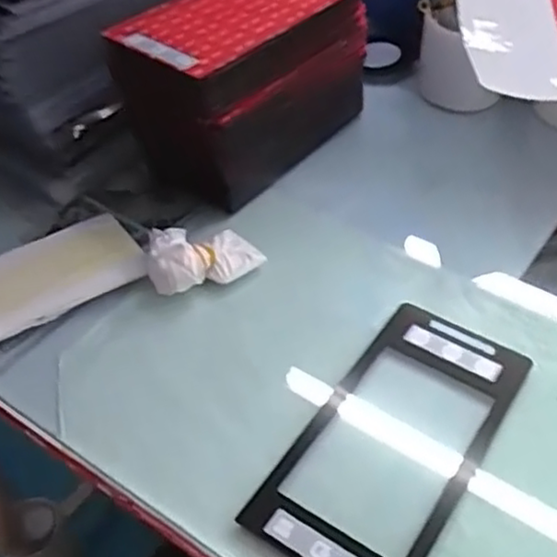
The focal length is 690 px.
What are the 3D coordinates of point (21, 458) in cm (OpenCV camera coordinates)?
(-31.8, 22.3, 88.1)

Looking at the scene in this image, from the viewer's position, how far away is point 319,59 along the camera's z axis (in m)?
0.587

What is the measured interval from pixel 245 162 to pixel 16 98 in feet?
0.590

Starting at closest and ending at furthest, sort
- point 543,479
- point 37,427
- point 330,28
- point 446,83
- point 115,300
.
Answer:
1. point 543,479
2. point 37,427
3. point 115,300
4. point 330,28
5. point 446,83

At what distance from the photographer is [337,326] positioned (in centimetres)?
68.3

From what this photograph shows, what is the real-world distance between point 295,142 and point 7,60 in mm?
235

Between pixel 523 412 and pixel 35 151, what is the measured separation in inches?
17.02

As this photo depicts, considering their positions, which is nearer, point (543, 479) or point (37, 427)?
point (543, 479)

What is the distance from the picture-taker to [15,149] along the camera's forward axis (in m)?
0.603

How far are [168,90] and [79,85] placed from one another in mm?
87

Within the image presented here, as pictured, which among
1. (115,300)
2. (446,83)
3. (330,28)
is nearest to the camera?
(115,300)

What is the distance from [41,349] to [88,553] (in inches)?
25.31

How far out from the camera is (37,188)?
2.003 feet

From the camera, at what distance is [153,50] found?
0.510m

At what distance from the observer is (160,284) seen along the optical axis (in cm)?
50.1

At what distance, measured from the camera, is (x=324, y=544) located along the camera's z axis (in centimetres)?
37.3

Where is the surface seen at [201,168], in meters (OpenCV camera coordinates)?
(-0.061, -0.087, 0.553)

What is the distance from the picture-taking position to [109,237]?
54.2 centimetres

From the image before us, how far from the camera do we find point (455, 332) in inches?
18.72

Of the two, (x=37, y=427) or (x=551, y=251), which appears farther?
(x=551, y=251)

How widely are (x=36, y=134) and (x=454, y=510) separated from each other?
427 mm

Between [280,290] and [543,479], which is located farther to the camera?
[280,290]

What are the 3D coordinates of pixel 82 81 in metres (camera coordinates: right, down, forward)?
(-0.155, -0.156, 0.562)
